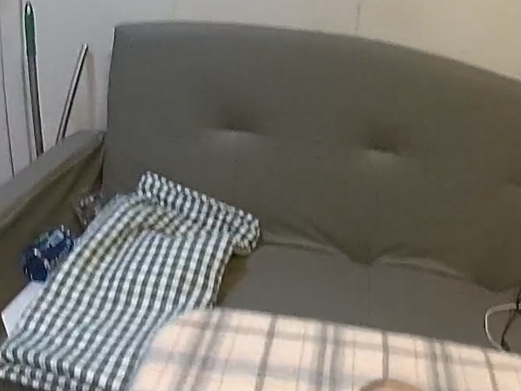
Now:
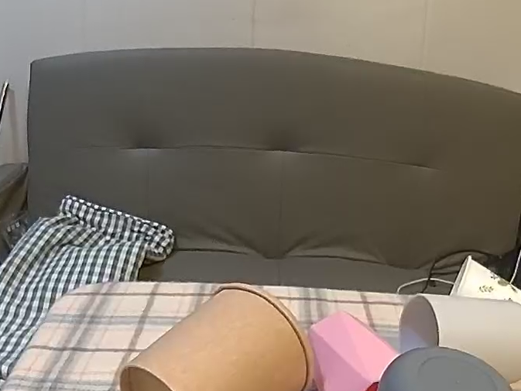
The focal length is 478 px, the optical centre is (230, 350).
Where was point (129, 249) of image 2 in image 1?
[215, 242]
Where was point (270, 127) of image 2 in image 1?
[372, 125]
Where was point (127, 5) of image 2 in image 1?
out of view
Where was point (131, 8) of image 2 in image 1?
out of view
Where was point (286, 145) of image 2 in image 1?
[387, 146]
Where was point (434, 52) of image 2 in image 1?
out of view
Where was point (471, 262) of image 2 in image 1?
out of view
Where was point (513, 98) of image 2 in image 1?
out of view
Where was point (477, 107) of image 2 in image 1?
out of view
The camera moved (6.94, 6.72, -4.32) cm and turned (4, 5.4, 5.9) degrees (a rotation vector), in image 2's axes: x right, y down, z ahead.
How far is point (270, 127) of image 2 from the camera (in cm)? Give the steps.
Match in image 1: (372, 125)
Lens distortion: too large to triangulate
Estimated depth ≈ 91.6 cm
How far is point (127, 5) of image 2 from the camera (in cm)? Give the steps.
Match in image 1: out of view, so can't triangulate
Estimated depth ≈ 86.4 cm
